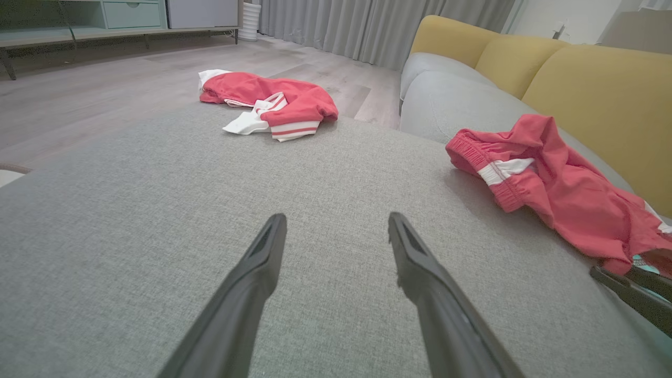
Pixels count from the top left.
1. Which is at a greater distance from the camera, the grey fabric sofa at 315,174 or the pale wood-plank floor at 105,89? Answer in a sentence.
I'd go with the pale wood-plank floor.
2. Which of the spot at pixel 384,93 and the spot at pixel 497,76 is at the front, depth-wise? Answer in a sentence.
The spot at pixel 497,76 is closer to the camera.
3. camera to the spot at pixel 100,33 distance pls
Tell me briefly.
About 4.4 ft.
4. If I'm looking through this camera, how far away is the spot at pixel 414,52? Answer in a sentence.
It's about 8.3 ft away.
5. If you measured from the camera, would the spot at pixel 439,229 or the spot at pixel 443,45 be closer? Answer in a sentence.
Pretty sure it's the spot at pixel 439,229.
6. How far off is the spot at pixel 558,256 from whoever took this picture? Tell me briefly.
Estimated at 0.8 ft.
